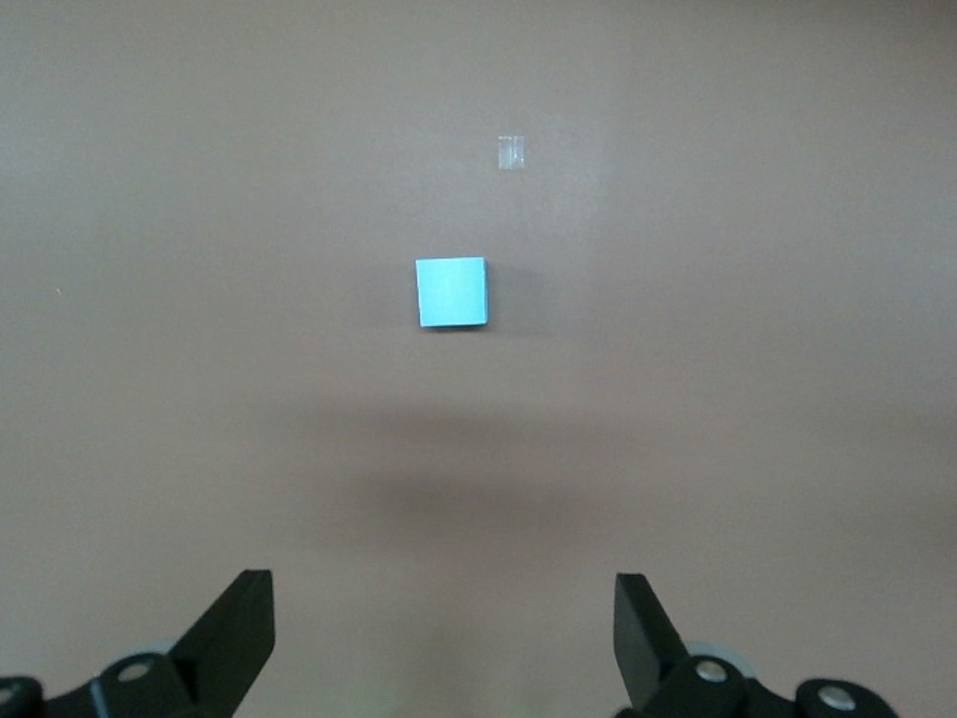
- Judging by the image, how wide do you think the small sky-blue matte cube at [453, 290] is?
- 0.063 metres
